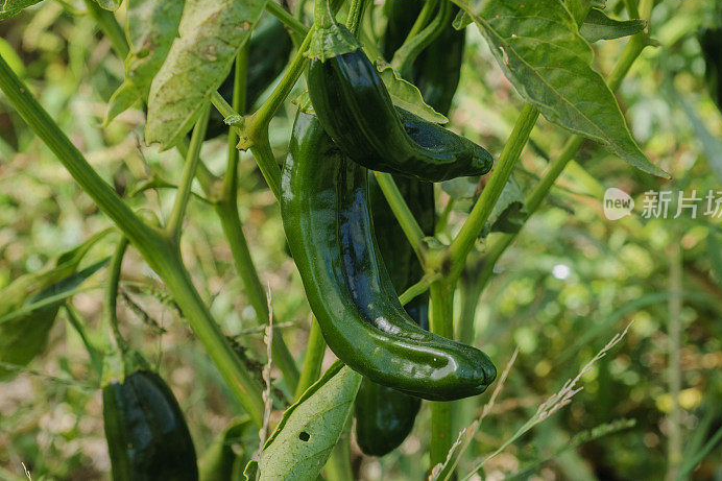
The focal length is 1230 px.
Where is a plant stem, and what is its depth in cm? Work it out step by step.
Pixel: (490, 190)
Opposite edges: (449, 278), (532, 106)
Size in pixels = sqrt((532 - 449)^2 + (278 - 106)^2) = 191 px
Real size ≈ 7.8 cm
Distance from the camera = focal length * real size / size in pixels = 1230 * 7.8 / 191 = 50.2 cm
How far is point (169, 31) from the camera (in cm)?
40.2
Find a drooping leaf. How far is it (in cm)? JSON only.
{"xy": [554, 67], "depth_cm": 43.5}
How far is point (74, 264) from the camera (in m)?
0.636
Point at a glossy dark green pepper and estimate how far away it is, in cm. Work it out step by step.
Pixel: (361, 278)
Opposite edges: (294, 125), (434, 399)
Size in pixels = sqrt((434 - 294)^2 + (399 - 125)^2) = 308 px
Real size ≈ 11.5 cm
Distance from the camera = focal length * real size / size in pixels = 1230 * 11.5 / 308 = 45.9 cm
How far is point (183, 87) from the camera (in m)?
0.399
